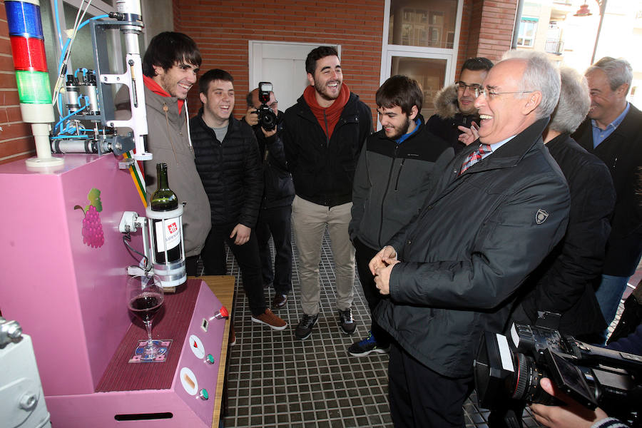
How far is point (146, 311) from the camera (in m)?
1.080
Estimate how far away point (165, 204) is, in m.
1.070
